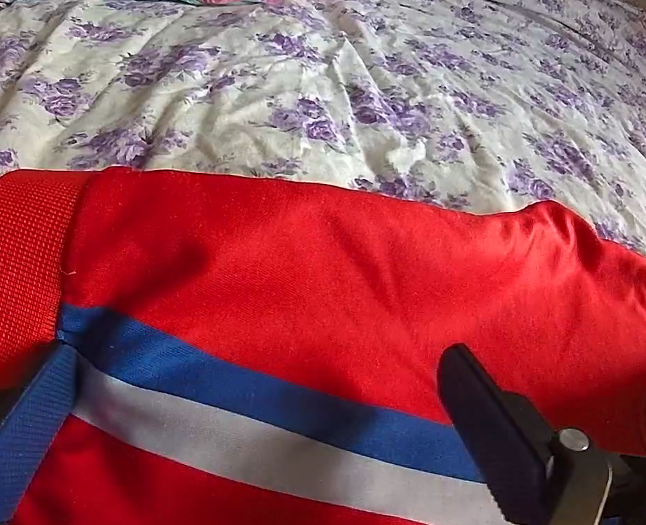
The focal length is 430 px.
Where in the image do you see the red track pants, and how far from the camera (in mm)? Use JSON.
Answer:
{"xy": [332, 300], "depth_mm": 121}

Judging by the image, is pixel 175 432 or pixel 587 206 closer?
pixel 175 432

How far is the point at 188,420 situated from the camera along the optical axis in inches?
3.68

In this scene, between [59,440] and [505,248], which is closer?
[59,440]

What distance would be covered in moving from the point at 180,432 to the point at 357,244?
7.5 centimetres

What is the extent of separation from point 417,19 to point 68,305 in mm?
528

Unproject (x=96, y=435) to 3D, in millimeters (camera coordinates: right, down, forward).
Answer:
(-55, 45, 91)

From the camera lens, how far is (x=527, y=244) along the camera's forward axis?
7.16 inches

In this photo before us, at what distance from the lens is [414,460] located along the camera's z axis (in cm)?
10.7

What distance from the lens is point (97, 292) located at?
9.7cm

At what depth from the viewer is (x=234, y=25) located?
29.8 cm

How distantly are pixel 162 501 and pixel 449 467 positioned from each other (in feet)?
0.25

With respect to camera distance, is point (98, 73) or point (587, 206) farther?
point (587, 206)

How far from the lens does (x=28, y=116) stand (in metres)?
0.18

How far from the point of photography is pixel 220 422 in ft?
0.31

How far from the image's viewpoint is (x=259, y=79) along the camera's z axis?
24.6 centimetres

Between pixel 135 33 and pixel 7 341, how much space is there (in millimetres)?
279

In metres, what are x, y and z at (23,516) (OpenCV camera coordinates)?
(-0.071, 0.067, 0.075)
